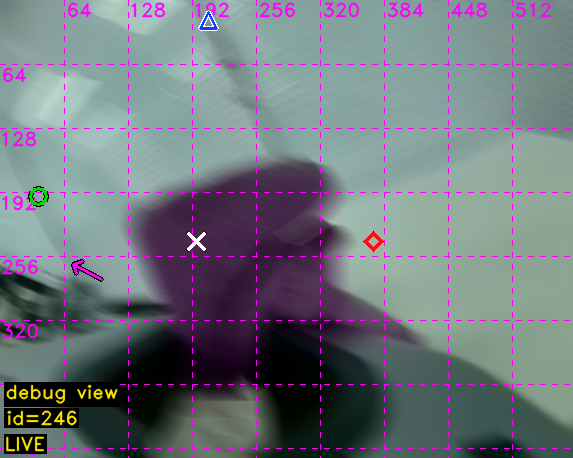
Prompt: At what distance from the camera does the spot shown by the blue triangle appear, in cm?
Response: 38.3 centimeters

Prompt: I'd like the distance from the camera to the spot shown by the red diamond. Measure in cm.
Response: 39.4 centimeters

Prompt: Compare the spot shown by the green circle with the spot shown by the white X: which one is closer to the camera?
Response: the spot shown by the white X

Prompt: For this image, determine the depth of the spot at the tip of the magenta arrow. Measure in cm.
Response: 82.2 centimeters

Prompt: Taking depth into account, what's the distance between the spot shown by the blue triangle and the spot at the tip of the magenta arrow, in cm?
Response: 120.5 centimeters

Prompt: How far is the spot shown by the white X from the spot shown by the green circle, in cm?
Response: 126.8 centimeters

